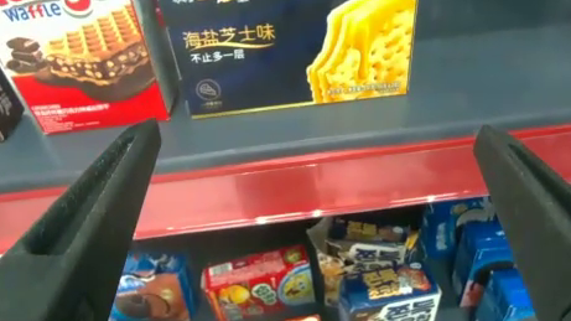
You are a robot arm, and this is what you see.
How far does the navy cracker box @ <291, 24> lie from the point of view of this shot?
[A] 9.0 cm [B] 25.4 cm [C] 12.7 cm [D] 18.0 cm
B
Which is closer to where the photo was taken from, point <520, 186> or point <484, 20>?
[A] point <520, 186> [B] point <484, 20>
A
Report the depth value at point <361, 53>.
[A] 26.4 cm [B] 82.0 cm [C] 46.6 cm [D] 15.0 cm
A
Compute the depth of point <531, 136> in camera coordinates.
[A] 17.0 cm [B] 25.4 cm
B
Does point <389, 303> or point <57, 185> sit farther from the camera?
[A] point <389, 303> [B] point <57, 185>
A
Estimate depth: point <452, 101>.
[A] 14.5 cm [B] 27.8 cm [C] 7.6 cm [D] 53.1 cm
B
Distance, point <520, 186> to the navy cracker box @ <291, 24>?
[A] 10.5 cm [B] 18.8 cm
B
